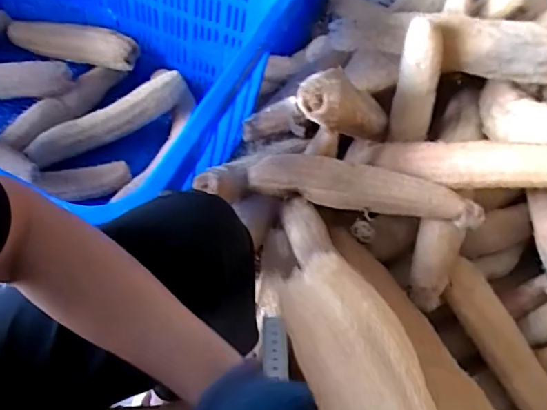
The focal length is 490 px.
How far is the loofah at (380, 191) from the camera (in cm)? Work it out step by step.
Endpoints: (248, 167), (484, 212)
Actual size ≈ 37.3 cm
Apparent size = √((484 - 248)² + (212 - 167)²) = 240 px
Depth = focal length · actual size / apparent size = 490 · 37.3 / 240 = 76.2 cm
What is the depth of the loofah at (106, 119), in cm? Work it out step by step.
Endpoints: (31, 160), (186, 83)
Actual size ≈ 34.1 cm
Apparent size = √((186 - 31)² + (160 - 83)²) = 173 px
Depth = focal length · actual size / apparent size = 490 · 34.1 / 173 = 96.6 cm
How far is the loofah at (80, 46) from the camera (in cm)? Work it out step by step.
Endpoints: (6, 30), (138, 53)
Actual size ≈ 29.2 cm
Apparent size = √((138 - 6)² + (53 - 30)²) = 134 px
Depth = focal length · actual size / apparent size = 490 · 29.2 / 134 = 106.8 cm
